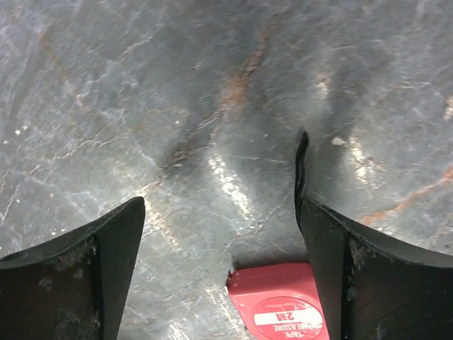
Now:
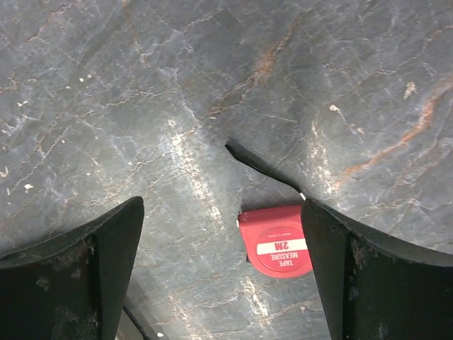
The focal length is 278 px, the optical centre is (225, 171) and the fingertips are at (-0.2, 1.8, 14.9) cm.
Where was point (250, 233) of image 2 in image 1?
[244, 301]
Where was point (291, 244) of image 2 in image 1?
[296, 314]
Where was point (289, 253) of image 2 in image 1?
[295, 324]
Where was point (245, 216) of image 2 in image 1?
[237, 278]
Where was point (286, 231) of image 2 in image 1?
[289, 302]
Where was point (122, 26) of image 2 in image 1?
[45, 63]
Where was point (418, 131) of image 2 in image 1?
out of view
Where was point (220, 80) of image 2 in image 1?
[179, 118]
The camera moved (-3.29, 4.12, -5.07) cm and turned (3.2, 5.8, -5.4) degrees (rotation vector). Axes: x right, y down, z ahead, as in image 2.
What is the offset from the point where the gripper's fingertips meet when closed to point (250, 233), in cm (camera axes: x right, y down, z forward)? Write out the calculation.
Same point in image 1: (244, 301)
Lens distortion: small
With the camera's turn undone = (244, 301) rotated by (-3.2, -5.8, 5.4) degrees = (203, 320)
Disparity in y = 320 - 233 = 87 px
Pixels from centre = 320 - 171 = 149 px
Depth = (focal length * move down - pixels from centre * move ahead) / disparity = (278 * 4.12 - 149 * (-5.07)) / 87 = (1145.36 - (-755.43)) / 87 = 1900.79 / 87 = 21.8 cm
Right of the camera = (x - centre x) * depth / focal length = (250 - 225) * 21.8 / 278 = 2.0 cm
Down from the camera = (y - centre y) * depth / focal length = (233 - 171) * 21.8 / 278 = 4.9 cm
From the fingertips = (right, down, depth) - fingertips = (2.0, 4.9, 21.8) - (-0.2, 1.8, 14.9) = (2.2, 3.1, 6.9) cm
Between the fingers? no
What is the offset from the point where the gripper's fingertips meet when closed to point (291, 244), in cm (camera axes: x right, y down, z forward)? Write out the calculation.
Same point in image 1: (296, 314)
Lens distortion: small
With the camera's turn undone = (296, 314) rotated by (-3.2, -5.8, 5.4) degrees = (254, 336)
Disparity in y = 336 - 244 = 92 px
Pixels from centre = 336 - 171 = 165 px
Depth = (focal length * move down - pixels from centre * move ahead) / disparity = (278 * 4.12 - 165 * (-5.07)) / 92 = (1145.36 - (-836.55)) / 92 = 1981.91 / 92 = 21.5 cm
Right of the camera = (x - centre x) * depth / focal length = (291 - 225) * 21.5 / 278 = 5.1 cm
Down from the camera = (y - centre y) * depth / focal length = (244 - 171) * 21.5 / 278 = 5.6 cm
From the fingertips = (right, down, depth) - fingertips = (5.1, 5.6, 21.5) - (-0.2, 1.8, 14.9) = (5.3, 3.8, 6.6) cm
Between the fingers? no
